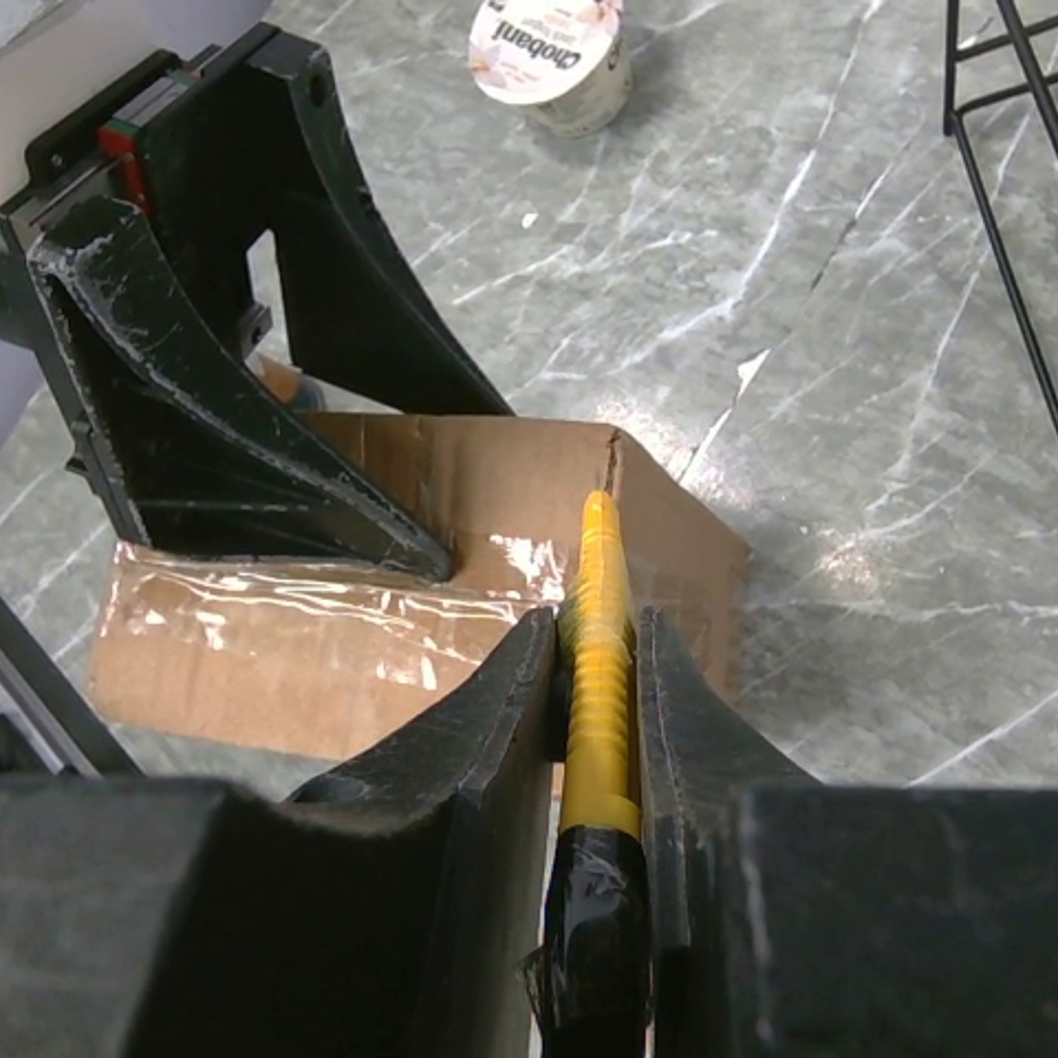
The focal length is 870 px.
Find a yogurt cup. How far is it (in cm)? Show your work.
Pixel: (545, 56)
Opposite edges: (470, 68), (629, 68)
Apparent size = 629 − 470 = 159 px
Actual size ≈ 9.0 cm
Depth = focal length × actual size / apparent size = 870 × 9.0 / 159 = 49.2 cm
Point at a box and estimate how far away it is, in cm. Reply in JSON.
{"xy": [270, 655], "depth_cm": 25.1}
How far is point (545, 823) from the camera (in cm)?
11.4
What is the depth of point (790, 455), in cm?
43.8
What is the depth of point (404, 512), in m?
0.231
